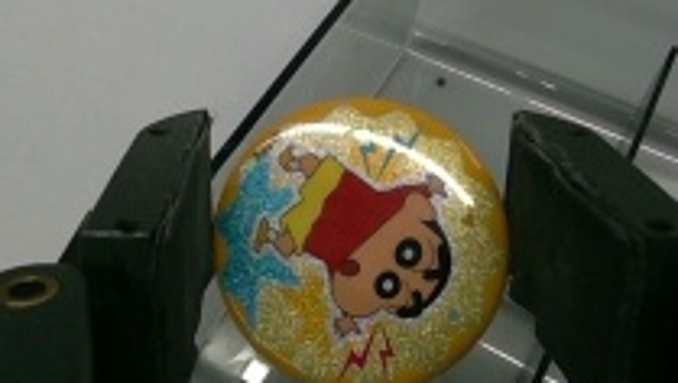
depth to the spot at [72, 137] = 17.5 centimetres.
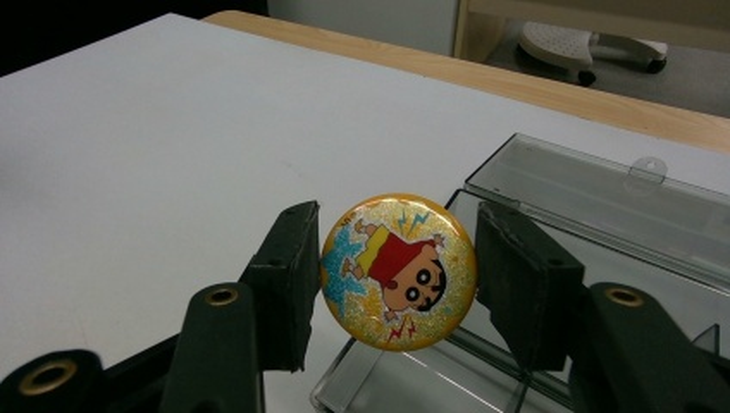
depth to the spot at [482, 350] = 17.3 centimetres.
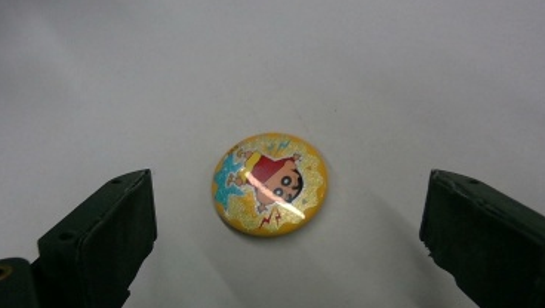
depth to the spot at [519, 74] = 14.3 centimetres.
